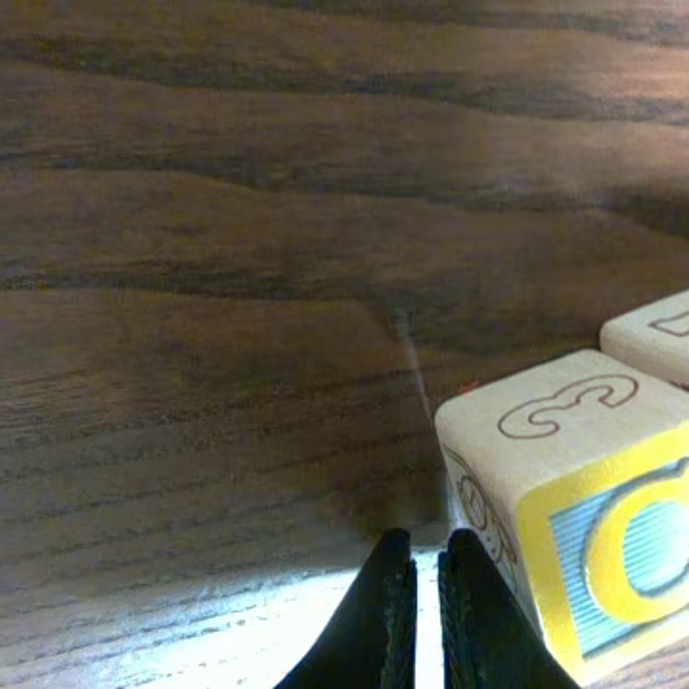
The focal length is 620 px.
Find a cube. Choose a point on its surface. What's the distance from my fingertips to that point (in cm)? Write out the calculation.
Where the fingertips would meet: at (415, 564), depth ≈ 9.5 cm
Cube: at (577, 441), depth ≈ 7.6 cm
Ahead = object depth - fingertip depth = 7.6 - 9.5 = -1.9 cm
Right of the fingertips ≈ 2.0 cm
Down from the fingertips ≈ -2.2 cm
Straight-line distance = √(ahead² + right² + down²) = √((-1.9)² + 2.0² + (-2.2)²) = 3.5 cm
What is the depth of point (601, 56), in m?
0.090
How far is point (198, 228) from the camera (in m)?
0.081
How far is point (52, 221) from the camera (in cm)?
7.6
